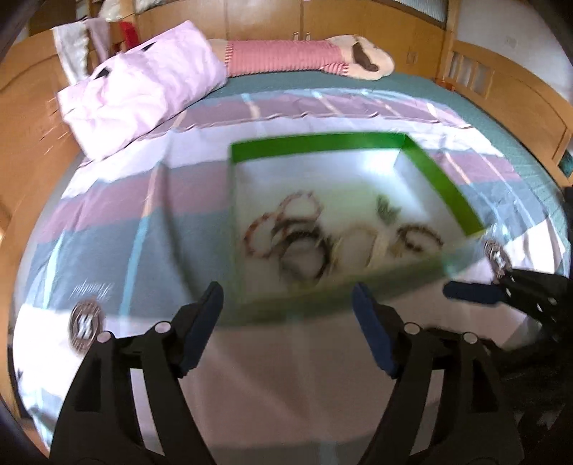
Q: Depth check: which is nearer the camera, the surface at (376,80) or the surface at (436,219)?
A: surface at (436,219)
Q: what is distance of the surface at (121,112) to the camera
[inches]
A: 15.0
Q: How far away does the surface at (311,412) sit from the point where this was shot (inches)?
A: 5.7
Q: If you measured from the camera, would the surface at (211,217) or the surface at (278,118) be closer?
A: surface at (211,217)
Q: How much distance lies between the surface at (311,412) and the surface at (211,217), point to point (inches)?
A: 10.1
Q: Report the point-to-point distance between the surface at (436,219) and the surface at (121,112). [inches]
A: 27.6
